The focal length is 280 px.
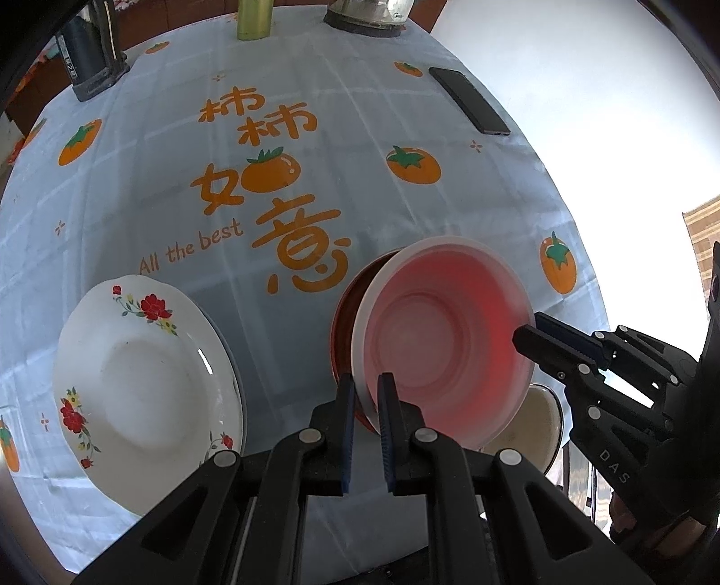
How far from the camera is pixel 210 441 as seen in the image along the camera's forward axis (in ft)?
0.49

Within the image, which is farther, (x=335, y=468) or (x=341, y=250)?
(x=341, y=250)

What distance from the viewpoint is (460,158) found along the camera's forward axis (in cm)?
28.6

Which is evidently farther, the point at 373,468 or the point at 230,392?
the point at 373,468

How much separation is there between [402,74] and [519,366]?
42.5 cm

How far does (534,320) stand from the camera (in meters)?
0.15

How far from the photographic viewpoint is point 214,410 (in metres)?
0.15

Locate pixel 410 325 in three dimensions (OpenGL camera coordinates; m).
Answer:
(0.031, -0.010, -0.180)

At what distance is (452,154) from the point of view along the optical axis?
11.18 inches

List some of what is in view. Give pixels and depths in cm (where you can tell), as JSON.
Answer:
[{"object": "flowered plate", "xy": [144, 396], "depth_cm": 15.4}, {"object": "pink bowl", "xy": [445, 342], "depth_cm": 18.6}, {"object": "steel bowl", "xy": [538, 428], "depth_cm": 21.4}, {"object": "red bowl", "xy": [343, 315]}]

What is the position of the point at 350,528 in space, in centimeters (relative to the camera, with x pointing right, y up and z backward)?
(-1.1, -18.8, -18.3)

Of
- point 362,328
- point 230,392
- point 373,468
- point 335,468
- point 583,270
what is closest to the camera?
point 335,468

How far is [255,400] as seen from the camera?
0.19 metres

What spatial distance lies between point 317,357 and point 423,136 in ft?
0.91

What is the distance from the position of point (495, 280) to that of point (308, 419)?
0.538 ft

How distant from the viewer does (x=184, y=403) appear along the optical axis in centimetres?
16.1

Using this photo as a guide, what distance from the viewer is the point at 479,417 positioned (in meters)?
0.15
